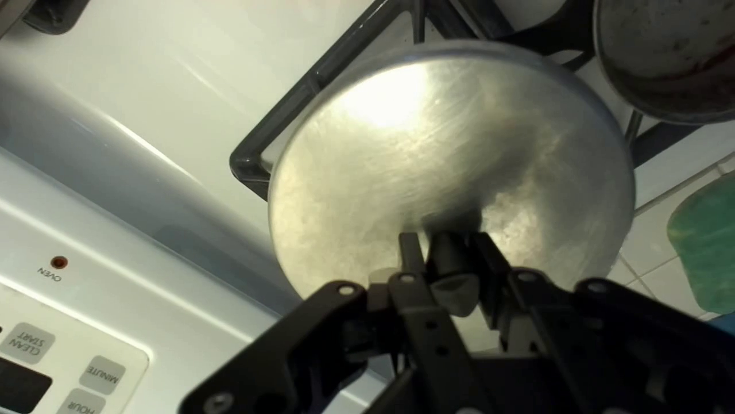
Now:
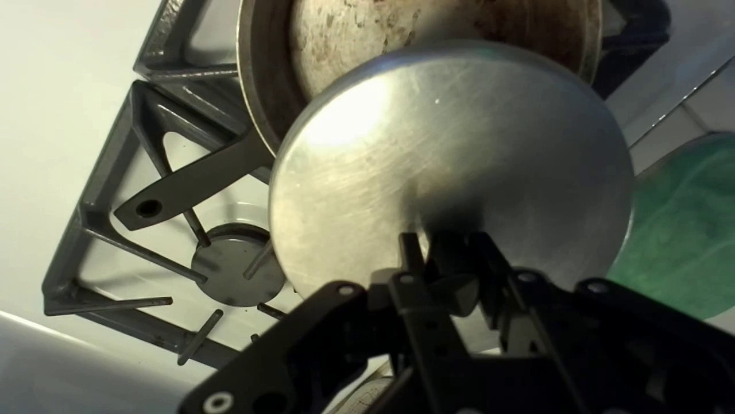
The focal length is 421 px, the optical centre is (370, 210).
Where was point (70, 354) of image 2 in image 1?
[229, 236]
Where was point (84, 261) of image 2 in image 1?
[277, 144]
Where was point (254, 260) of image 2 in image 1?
hidden
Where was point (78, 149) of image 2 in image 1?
[328, 27]
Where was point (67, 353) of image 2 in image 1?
[227, 234]
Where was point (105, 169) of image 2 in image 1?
[349, 50]
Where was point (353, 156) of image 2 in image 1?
moved
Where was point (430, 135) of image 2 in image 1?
moved
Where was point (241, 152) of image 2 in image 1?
[561, 35]
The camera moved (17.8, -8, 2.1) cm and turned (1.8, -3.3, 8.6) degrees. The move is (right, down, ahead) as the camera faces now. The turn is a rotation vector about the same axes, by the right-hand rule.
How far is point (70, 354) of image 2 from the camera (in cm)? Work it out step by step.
Match in image 1: (229, 236)
Lens distortion: small
Without the rotation = (229, 236) rotated by (-1.8, 3.3, -8.6) degrees = (261, 267)
Shift in x = 261 - 70 = 191 px
Pixels from centre = 261 - 370 = -109 px
Depth = (focal length * move right - pixels from centre * move ahead) / shift = (421 * 17.8 - (-109) * 2.1) / 191 = (7493.8 - (-228.9)) / 191 = 7722.7 / 191 = 40.4 cm
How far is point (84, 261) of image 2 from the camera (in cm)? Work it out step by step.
Match in image 1: (277, 144)
Lens distortion: small
Without the rotation = (277, 144) rotated by (-1.8, 3.3, -8.6) degrees = (295, 171)
Shift in x = 295 - 84 = 211 px
Pixels from centre = 295 - 370 = -75 px
Depth = (focal length * move right - pixels from centre * move ahead) / shift = (421 * 17.8 - (-75) * 2.1) / 211 = (7493.8 - (-157.5)) / 211 = 7651.3 / 211 = 36.3 cm
